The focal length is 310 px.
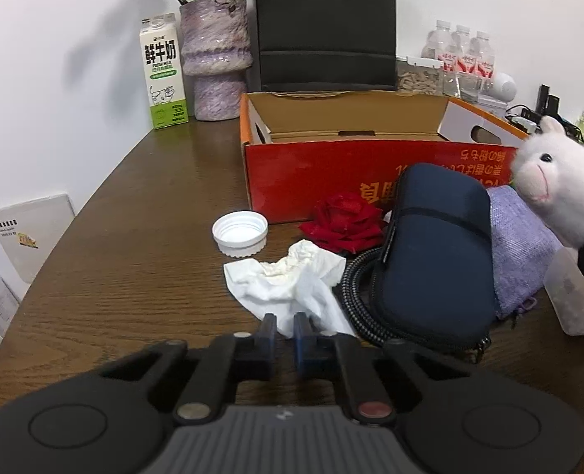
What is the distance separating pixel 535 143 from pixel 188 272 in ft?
0.774

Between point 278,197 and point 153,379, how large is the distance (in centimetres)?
18.7

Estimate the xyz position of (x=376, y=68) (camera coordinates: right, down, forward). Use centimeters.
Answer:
(16.0, -31.8, 50.8)

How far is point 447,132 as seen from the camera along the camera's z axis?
43.6cm

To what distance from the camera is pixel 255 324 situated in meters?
0.175

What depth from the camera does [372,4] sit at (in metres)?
0.432

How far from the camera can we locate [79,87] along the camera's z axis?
550 mm

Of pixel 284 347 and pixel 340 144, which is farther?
pixel 340 144

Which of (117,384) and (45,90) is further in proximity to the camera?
(45,90)

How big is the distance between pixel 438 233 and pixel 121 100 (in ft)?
2.357

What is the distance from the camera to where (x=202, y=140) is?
459 mm

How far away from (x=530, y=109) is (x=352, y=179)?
809 millimetres

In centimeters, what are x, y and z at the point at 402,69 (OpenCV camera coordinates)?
(21.7, -33.0, 51.6)

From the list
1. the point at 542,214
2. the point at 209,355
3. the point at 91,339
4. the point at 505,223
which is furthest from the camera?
the point at 505,223

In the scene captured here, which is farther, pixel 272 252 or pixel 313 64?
pixel 313 64

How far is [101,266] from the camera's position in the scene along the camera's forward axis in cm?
22.1

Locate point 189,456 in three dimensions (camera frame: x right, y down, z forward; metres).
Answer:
(-0.018, 0.039, 0.042)

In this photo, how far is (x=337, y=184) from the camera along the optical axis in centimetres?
23.8

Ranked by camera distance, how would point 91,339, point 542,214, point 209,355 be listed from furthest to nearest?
point 91,339 → point 542,214 → point 209,355

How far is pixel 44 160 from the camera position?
63.7 centimetres

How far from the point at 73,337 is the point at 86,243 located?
118 millimetres

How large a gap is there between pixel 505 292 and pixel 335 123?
1.130 ft

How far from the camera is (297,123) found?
1.399ft
